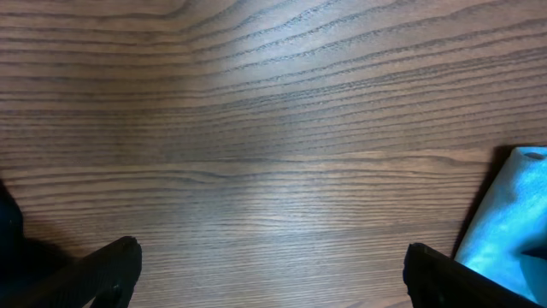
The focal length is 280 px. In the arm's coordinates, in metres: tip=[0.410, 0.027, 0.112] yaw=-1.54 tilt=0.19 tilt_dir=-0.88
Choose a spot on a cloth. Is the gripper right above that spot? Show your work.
Cloth: pixel (506, 233)
Going straight down, the gripper lands at: (250, 146)
Gap right in the picture ~ 0.236 m
Gap up in the picture ~ -0.091 m
Picture right, in the arm's axes = (cos(yaw), sin(yaw)) = (cos(-1.54), sin(-1.54)) = (0.031, -1.000)
Picture up, in the arm's axes = (-sin(yaw), cos(yaw)) = (1.000, 0.031)
Move = gap right * picture right + gap up * picture up = 0.236 * (0.031, -1.000) + (-0.091) * (1.000, 0.031) = (-0.084, -0.239) m
New position = tip + move = (0.410, 0.027) + (-0.084, -0.239) = (0.326, -0.212) m
Distance to move = sqrt((-0.084)**2 + (-0.239)**2) = 0.253 m
Lined up (within 0.02 m)? 0.253 >= 0.02, so no
